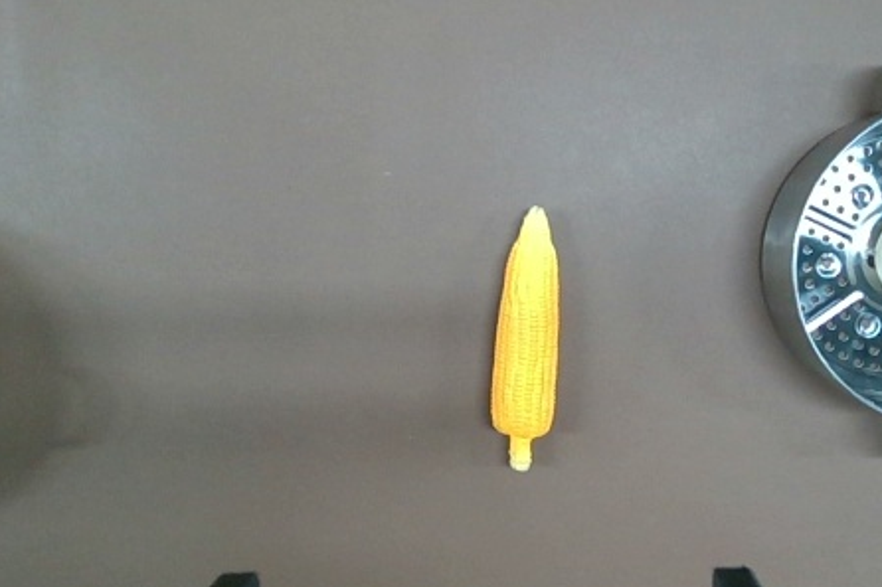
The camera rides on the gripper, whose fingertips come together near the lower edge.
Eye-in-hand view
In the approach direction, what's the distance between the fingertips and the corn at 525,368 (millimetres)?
425 mm
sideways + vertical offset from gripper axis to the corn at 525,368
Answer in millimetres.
3 mm to the right, then 40 mm down
